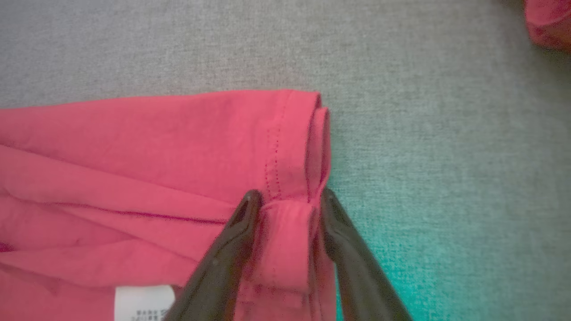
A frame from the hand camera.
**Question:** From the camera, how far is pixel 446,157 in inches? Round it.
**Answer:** 4

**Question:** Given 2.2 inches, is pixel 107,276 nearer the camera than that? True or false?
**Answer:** False.

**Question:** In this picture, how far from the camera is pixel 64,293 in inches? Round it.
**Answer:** 4

